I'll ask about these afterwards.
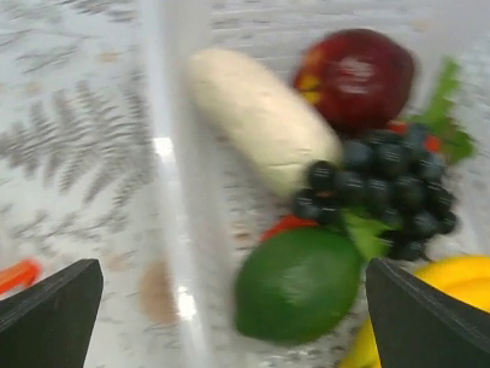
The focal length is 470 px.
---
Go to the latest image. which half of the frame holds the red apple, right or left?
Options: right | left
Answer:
right
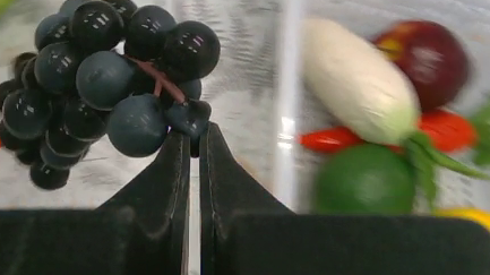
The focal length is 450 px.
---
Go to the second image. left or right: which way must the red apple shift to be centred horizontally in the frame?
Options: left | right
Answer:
left
